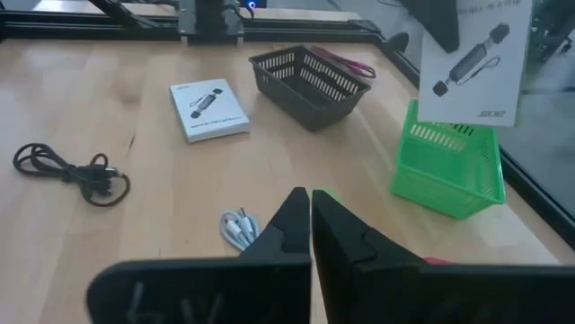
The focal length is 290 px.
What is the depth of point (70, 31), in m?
0.510
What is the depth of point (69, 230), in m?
0.272
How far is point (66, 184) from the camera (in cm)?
30.8
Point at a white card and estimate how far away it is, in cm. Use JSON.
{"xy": [473, 61], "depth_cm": 27.5}
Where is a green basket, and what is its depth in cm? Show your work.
Pixel: (446, 168)
Edges: (399, 145), (504, 185)
Size in pixels = sqrt((504 - 399)**2 + (185 - 145)**2) = 112 px
Actual size ~ 14.5 cm
Distance from the camera = focal length * actual size / size in pixels = 290 * 14.5 / 112 = 37.5 cm
